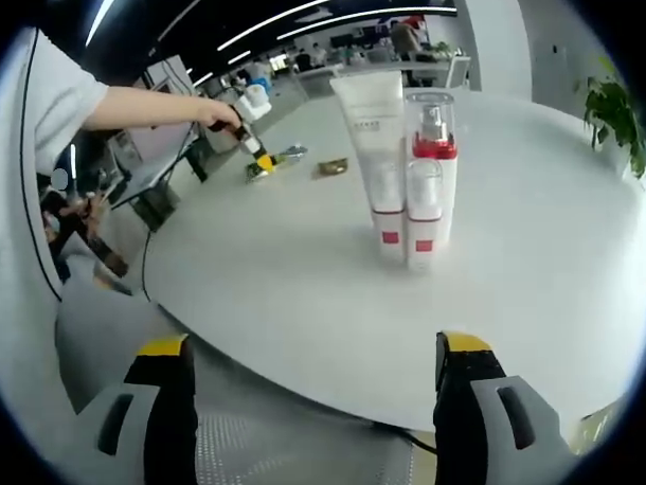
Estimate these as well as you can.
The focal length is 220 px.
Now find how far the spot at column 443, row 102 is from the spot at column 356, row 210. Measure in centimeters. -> 21.0 centimeters
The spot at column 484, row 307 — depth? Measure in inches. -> 6.8 inches
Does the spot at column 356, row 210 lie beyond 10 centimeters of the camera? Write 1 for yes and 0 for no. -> 1
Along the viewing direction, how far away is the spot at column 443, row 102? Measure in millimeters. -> 123 millimeters
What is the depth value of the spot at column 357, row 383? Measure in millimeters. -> 166 millimeters
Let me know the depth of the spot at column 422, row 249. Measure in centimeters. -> 18.8 centimeters
